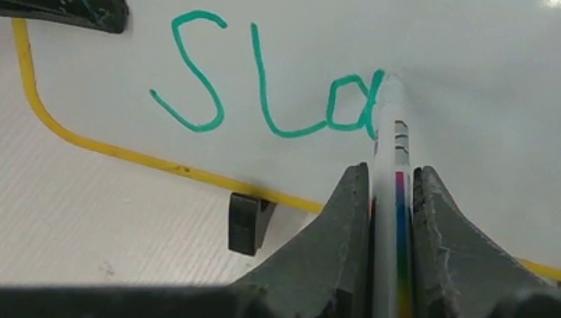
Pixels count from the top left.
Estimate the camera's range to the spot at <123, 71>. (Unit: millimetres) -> That's 270 millimetres.
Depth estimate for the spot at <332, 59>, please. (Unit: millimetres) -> The spot at <332, 59> sits about 232 millimetres away.
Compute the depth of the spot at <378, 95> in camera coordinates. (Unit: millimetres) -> About 234 millimetres from the camera.
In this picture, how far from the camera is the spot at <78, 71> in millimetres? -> Maybe 277 millimetres.
